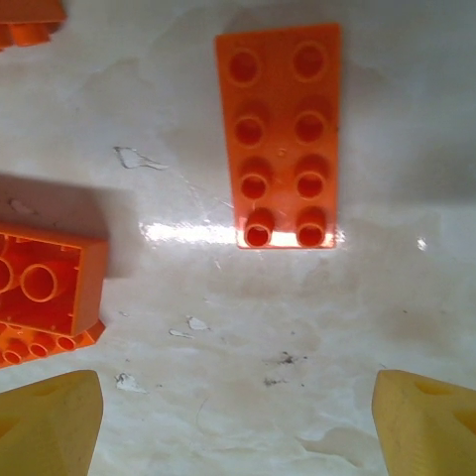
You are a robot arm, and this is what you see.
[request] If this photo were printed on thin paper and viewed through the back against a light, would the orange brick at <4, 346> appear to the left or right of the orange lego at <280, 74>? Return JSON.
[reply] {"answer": "right"}
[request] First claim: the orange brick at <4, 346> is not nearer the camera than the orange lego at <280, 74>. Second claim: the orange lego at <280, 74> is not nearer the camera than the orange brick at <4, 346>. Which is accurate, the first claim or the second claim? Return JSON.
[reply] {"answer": "the first claim"}
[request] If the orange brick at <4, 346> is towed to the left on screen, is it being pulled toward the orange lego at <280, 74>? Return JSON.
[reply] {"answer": "no"}
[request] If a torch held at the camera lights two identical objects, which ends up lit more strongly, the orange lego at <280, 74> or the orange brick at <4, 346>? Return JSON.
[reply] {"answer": "the orange lego"}
